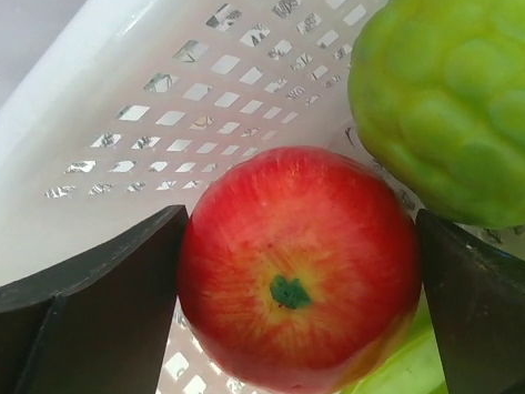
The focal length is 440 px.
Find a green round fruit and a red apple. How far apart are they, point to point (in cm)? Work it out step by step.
Green round fruit: pixel (505, 79), depth ≈ 9.1 cm
Red apple: pixel (300, 265), depth ≈ 10.8 cm
Offset in the image plane ≈ 6.1 cm
Depth offset = 10.8 - 9.1 = 1.7 cm
Straight-line distance = √(offset in the image plane² + depth offset²) = √(6.1² + 1.7²) = 6.3 cm
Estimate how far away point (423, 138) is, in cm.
10.1
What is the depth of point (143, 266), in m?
0.109
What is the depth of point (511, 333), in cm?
8.2
